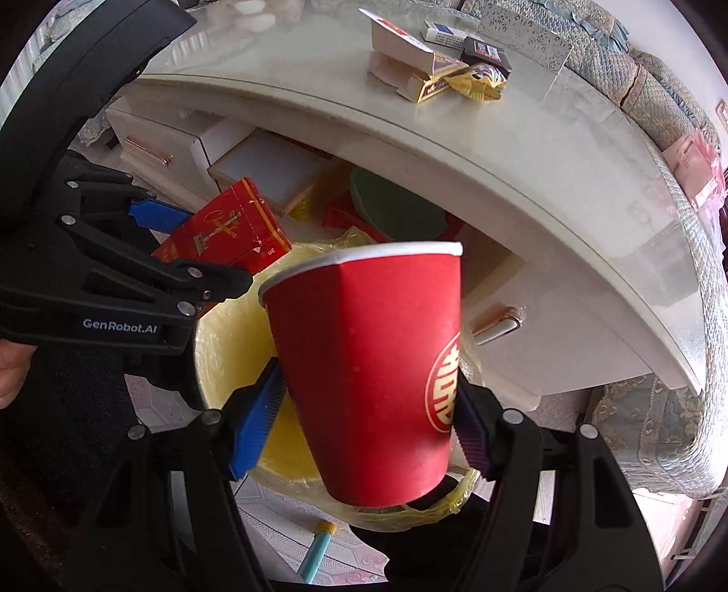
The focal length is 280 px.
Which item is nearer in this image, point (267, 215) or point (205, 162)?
point (267, 215)

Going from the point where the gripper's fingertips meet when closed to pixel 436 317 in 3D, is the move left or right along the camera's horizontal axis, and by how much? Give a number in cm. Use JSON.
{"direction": "right", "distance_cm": 2.0}

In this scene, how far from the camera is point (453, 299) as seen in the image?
8.6 cm

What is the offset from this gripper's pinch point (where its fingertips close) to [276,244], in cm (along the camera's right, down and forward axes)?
(-4.7, -6.1, 1.0)

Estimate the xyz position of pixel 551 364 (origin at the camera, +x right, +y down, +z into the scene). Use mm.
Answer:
(263, 103, 323)

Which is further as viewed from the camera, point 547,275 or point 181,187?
point 181,187

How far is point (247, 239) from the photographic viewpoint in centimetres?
13.6

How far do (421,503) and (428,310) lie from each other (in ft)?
0.976

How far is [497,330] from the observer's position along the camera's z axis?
1.020 ft

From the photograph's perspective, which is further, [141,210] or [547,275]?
[547,275]

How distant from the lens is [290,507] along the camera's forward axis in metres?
0.419

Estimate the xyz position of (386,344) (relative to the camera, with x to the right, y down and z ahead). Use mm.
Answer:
(6, 14, 75)

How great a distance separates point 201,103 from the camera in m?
0.189

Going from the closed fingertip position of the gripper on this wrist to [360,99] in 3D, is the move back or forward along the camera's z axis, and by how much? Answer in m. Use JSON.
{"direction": "forward", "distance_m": 0.025}

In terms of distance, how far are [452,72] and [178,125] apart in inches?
18.57

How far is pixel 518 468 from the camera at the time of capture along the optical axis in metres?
0.051

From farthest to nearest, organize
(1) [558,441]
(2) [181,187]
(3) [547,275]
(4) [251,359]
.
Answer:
1. (2) [181,187]
2. (4) [251,359]
3. (3) [547,275]
4. (1) [558,441]

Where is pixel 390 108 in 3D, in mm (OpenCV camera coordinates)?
(16, -118, 152)

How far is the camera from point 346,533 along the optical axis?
0.414 m

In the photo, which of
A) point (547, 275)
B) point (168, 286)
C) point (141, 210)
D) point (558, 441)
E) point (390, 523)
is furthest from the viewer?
point (390, 523)

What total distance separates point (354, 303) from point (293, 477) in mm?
224

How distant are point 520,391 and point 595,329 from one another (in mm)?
270

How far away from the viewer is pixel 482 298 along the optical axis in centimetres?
30.3

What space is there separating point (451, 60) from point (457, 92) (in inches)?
1.35

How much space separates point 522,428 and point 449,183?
0.451 ft

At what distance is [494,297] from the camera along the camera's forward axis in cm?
28.4

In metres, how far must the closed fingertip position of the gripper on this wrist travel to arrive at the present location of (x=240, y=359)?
0.264
